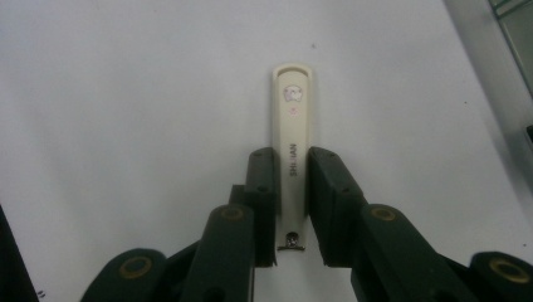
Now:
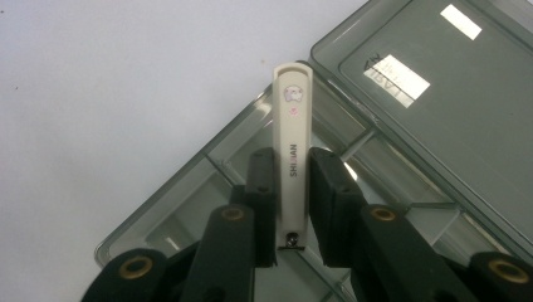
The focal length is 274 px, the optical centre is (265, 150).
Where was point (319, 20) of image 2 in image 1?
out of view
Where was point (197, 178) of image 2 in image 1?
out of view
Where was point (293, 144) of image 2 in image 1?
moved
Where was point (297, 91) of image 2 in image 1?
moved
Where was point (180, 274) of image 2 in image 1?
on the gripper
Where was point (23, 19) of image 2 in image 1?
out of view
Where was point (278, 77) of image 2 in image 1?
moved
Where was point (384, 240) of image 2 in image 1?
on the gripper
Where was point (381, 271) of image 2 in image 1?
on the gripper
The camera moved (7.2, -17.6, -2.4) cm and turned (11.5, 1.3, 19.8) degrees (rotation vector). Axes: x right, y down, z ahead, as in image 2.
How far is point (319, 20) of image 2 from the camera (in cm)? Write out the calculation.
Same point in image 1: out of view, so can't triangulate
Depth ≈ 18.2 cm
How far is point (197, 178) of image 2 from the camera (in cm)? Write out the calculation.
Same point in image 1: out of view, so can't triangulate
Depth ≈ 16.5 cm
